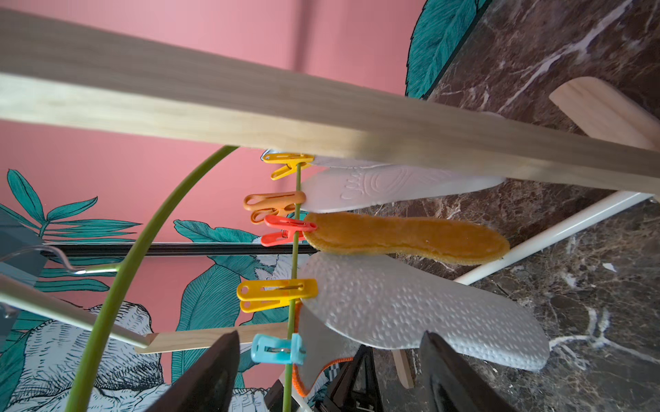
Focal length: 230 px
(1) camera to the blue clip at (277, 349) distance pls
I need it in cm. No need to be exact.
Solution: About 16cm
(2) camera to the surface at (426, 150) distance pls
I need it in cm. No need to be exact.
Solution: About 9cm
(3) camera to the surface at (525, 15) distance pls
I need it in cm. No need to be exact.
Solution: About 27cm
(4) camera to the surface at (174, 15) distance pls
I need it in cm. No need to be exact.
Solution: About 32cm
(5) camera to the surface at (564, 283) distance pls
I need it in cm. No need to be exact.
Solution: About 23cm
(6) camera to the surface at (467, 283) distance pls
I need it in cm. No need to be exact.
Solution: About 31cm
